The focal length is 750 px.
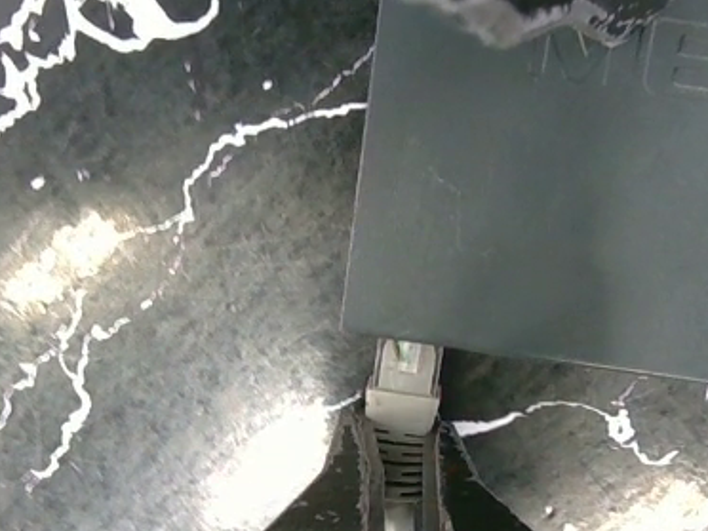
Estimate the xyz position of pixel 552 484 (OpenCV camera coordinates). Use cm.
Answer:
(4.1, 4.5, 14.7)

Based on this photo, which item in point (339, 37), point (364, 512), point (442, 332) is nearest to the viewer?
point (364, 512)

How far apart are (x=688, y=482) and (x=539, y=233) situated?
0.224 ft

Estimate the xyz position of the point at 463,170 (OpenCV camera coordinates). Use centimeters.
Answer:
(1.7, -1.5, 11.8)

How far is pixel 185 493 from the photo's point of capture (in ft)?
0.51

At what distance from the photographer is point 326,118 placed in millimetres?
145

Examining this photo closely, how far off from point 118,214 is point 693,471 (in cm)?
12.6

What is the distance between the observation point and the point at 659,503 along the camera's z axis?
5.71 inches

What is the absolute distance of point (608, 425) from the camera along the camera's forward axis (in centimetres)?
14.5

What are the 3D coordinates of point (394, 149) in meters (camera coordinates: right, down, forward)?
(0.007, -0.018, 0.119)

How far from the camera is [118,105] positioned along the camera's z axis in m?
0.15

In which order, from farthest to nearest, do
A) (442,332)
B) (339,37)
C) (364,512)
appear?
(339,37) → (442,332) → (364,512)

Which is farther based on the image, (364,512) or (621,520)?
(621,520)

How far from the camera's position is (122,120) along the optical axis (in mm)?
150

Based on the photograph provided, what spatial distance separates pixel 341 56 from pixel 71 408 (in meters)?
0.09

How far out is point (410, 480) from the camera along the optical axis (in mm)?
140

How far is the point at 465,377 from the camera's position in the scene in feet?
0.48

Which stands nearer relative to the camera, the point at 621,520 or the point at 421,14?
the point at 421,14

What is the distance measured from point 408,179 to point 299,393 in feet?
0.18

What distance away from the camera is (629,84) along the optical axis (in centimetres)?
11.3

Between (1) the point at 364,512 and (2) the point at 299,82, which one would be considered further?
(2) the point at 299,82

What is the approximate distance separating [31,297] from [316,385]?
6.0 centimetres
